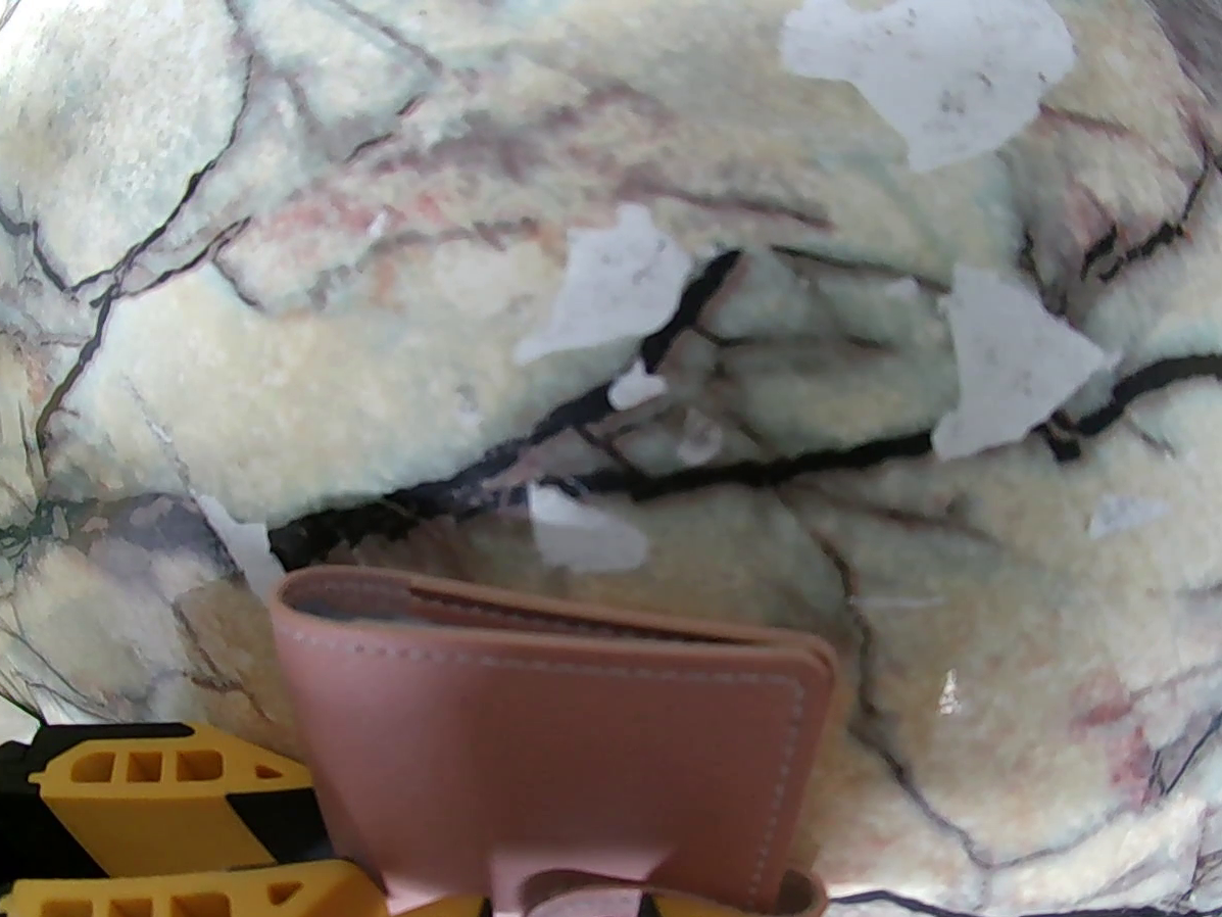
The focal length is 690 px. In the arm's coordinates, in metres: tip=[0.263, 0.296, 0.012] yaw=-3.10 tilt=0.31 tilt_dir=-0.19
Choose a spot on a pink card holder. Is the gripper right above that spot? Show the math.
Pink card holder: pixel (497, 742)
Going straight down, the gripper lands at: (592, 868)
Error right in the picture ≈ -0.011 m
Error up in the picture ≈ 0.023 m
Picture right, in the arm's axes = (cos(yaw), sin(yaw)) = (cos(-3.10), sin(-3.10)) = (-0.999, -0.042)
Picture up, in the arm's axes = (-sin(yaw), cos(yaw)) = (0.042, -0.999)
Move = error right * picture right + error up * picture up = -0.011 * (-0.999, -0.042) + 0.023 * (0.042, -0.999) = (0.012, -0.023) m
Target = tip + move = (0.263, 0.296) + (0.012, -0.023) = (0.275, 0.273) m
Distance to move = sqrt(0.012^2 + (-0.023)^2) = 0.026 m
Lined up (within 0.02 m)? 0.026 >= 0.02, so no
